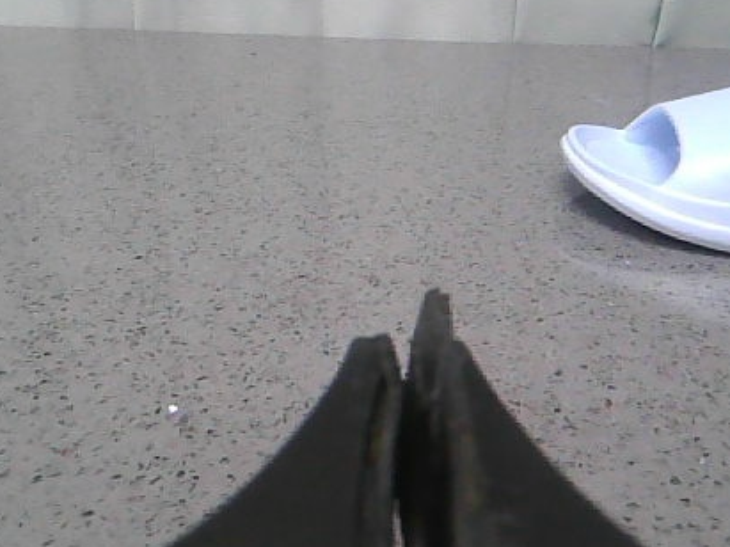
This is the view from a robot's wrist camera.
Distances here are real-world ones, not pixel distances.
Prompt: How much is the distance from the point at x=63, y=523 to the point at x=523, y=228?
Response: 22.7 cm

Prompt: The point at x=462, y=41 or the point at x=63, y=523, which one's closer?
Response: The point at x=63, y=523

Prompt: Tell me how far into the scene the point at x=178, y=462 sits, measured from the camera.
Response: 24.7 cm

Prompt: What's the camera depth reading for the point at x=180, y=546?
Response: 7.0 cm

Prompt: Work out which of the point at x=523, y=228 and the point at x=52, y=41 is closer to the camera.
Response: The point at x=523, y=228

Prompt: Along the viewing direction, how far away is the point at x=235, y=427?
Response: 26.0 cm

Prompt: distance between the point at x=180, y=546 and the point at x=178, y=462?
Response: 18.3 cm

